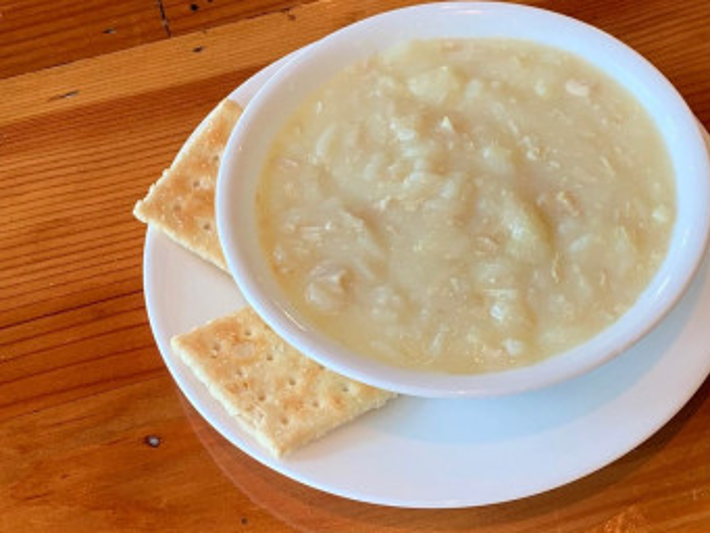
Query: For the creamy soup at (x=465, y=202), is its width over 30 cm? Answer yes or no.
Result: no
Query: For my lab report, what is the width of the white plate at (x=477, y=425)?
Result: roughly 15.4 cm
